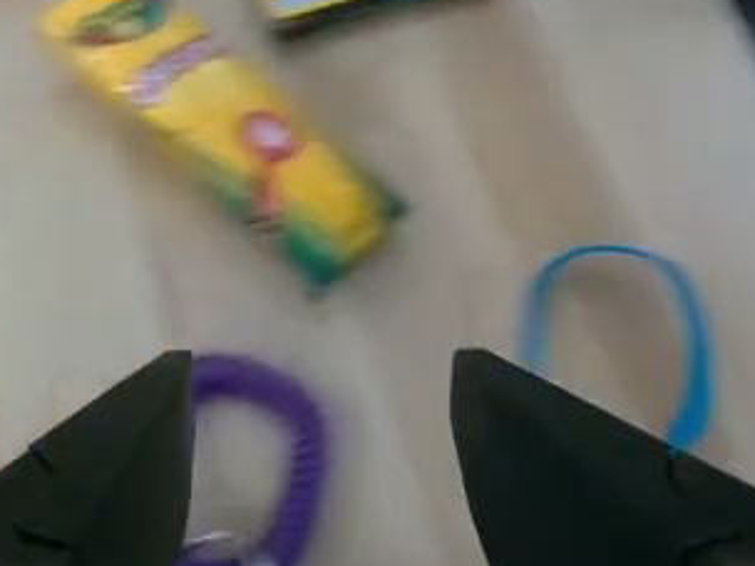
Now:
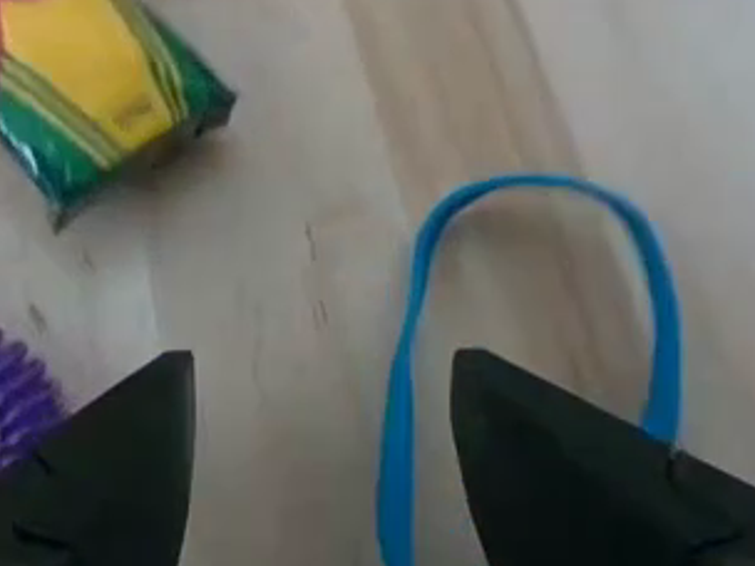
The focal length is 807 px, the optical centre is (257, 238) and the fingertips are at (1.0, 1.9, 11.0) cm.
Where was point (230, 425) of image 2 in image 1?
[429, 426]
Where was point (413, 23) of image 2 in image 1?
[510, 139]
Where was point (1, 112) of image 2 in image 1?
[279, 237]
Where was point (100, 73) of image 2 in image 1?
[335, 204]
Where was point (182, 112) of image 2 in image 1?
[383, 224]
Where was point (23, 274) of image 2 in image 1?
[286, 334]
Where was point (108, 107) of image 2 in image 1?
[341, 226]
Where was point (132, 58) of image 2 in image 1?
[353, 192]
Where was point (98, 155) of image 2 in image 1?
[337, 257]
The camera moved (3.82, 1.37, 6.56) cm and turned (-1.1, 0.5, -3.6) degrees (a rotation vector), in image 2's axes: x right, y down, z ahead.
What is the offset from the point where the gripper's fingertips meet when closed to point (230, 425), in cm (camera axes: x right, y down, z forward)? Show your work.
Match in image 1: (429, 426)
Lens distortion: small
With the camera's turn undone = (429, 426) rotated by (1.1, -0.5, 3.6) degrees = (409, 420)
Disparity in x = 409 − 230 = 179 px
Pixels from centre = 409 − 257 = 152 px
Depth = (focal length × move right − pixels from centre × move ahead) ÷ disparity = (807 × 3.82 − 152 × 6.56) ÷ 179 = (3082.74 − 997.12) ÷ 179 = 2085.62 ÷ 179 = 11.7 cm
Right of the camera = (x − centre x) × depth ÷ focal length = (230 − 257) × 11.7 ÷ 807 = -0.4 cm
Down from the camera = (y − centre y) × depth ÷ focal length = (425 − 238) × 11.7 ÷ 807 = 2.7 cm
From the fingertips = (right, down, depth) − fingertips = (-0.4, 2.7, 11.7) − (1.0, 1.9, 11.0) = (-1.4, 0.8, 0.7) cm
Between the fingers? yes
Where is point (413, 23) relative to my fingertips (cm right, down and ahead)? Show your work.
Match in image 1: (510, 139)
Lens distortion: small
With the camera's turn undone = (510, 139) rotated by (1.1, -0.5, 3.6) degrees = (509, 139)
Disparity in y = 139 − 23 = 116 px
Pixels from centre = 139 − 238 = -99 px
Depth = (focal length × move down − pixels from centre × move ahead) ÷ disparity = (807 × 1.37 − (-99) × 6.56) ÷ 116 = (1105.59 − (-649.44)) ÷ 116 = 1755.03 ÷ 116 = 15.1 cm
Right of the camera = (x − centre x) × depth ÷ focal length = (413 − 257) × 15.1 ÷ 807 = 2.9 cm
Down from the camera = (y − centre y) × depth ÷ focal length = (23 − 238) × 15.1 ÷ 807 = -4.0 cm
From the fingertips = (right, down, depth) − fingertips = (2.9, -4.0, 15.1) − (1.0, 1.9, 11.0) = (1.9, -5.9, 4.1) cm
Between the fingers? no
